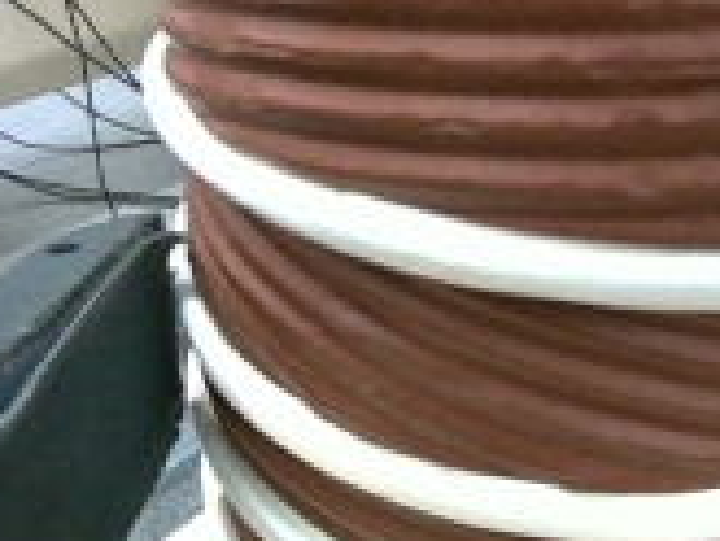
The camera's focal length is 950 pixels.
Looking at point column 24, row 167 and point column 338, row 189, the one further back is point column 24, row 167.
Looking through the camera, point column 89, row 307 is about 0.082 metres away.
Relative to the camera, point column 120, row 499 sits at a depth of 0.089 metres.
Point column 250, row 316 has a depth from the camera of 0.072 metres.
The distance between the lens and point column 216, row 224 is 0.074 metres.
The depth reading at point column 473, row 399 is 0.062 metres.
